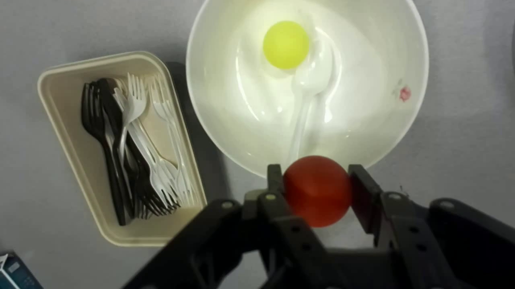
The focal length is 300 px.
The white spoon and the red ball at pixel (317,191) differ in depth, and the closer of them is the red ball.
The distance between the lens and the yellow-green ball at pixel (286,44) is 25.0 centimeters.
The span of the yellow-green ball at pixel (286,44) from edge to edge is 4.0 centimeters.
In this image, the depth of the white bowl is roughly 25.3 centimeters.
